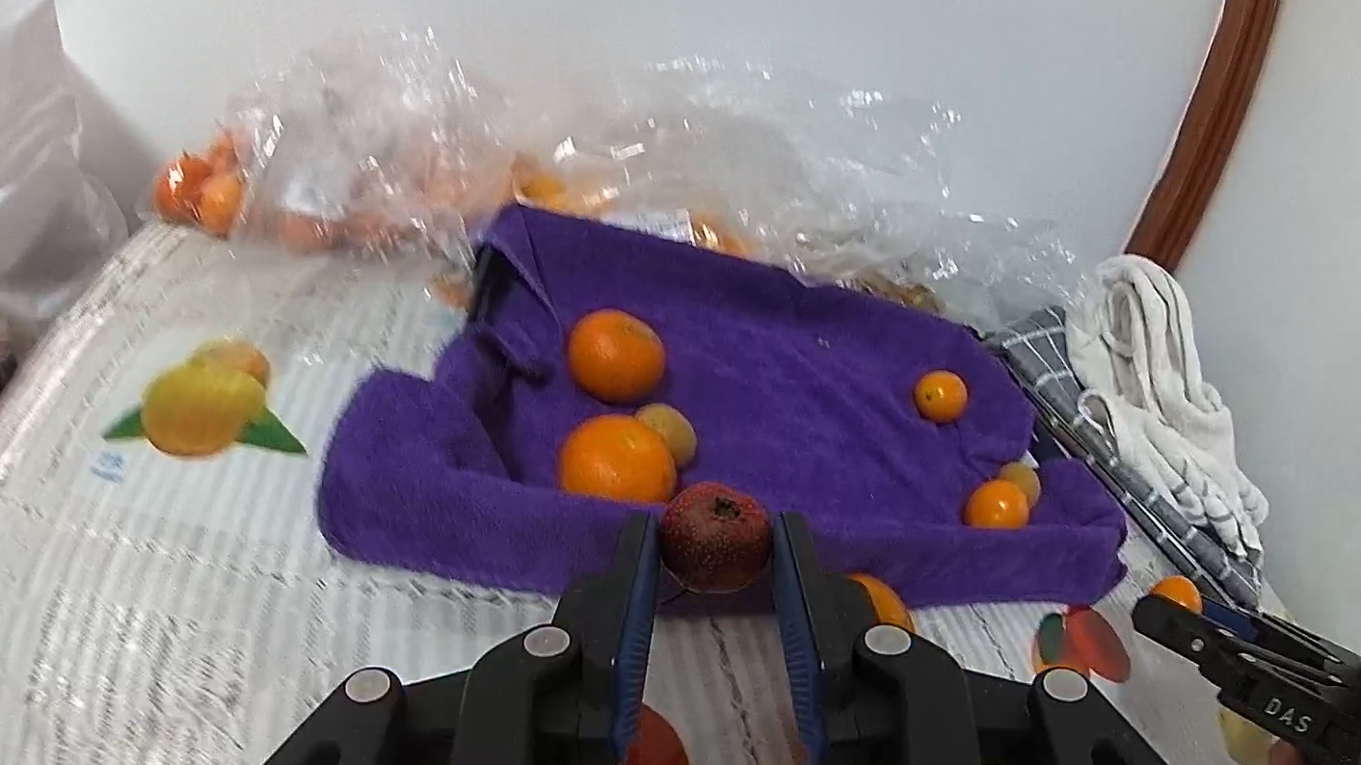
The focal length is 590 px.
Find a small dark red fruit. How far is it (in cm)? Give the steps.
Location: (715, 537)
Endpoints: (715, 483), (715, 593)
Apparent span = 593 - 483 = 110 px
True span ≈ 2.3 cm
Depth = focal length * true span / apparent span = 590 * 2.3 / 110 = 12.3 cm
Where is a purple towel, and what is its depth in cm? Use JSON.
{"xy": [800, 374], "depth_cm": 32.6}
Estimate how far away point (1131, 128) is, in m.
0.517
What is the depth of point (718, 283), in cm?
34.8
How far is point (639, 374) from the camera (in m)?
0.243
